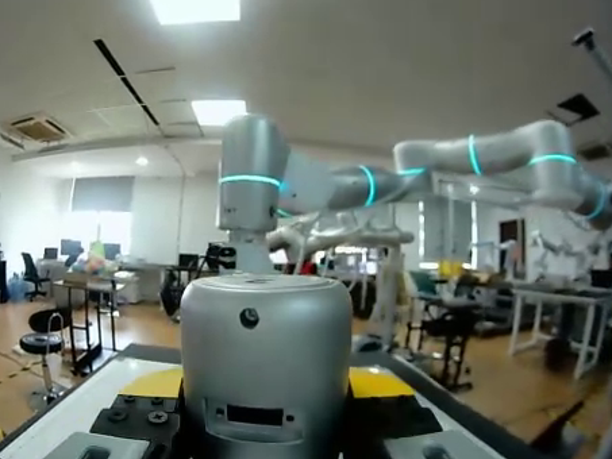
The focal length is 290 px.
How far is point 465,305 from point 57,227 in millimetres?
6352

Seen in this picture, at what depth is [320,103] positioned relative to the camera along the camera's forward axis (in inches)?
114.68

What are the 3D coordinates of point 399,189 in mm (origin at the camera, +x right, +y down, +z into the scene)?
(224, -96, 658)

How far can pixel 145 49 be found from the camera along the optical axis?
1.729 metres

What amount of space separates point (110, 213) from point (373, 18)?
4797mm

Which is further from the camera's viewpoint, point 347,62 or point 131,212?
point 131,212

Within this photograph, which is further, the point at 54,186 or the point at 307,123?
the point at 54,186

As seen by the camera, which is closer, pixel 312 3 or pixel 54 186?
pixel 312 3

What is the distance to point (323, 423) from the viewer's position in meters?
0.068

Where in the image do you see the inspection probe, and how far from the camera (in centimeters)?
[265,359], 6.5 centimeters

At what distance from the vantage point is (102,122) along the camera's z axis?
2.788m

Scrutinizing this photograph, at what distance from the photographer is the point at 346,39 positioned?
6.137ft

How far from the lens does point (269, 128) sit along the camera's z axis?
1.410 ft

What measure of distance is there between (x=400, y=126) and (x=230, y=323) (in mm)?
3684

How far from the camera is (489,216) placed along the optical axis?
15.623ft

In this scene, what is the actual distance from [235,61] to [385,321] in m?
2.512

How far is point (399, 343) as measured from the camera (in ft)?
7.267

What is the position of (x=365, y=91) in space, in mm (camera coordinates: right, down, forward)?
(626, -1391, 2610)
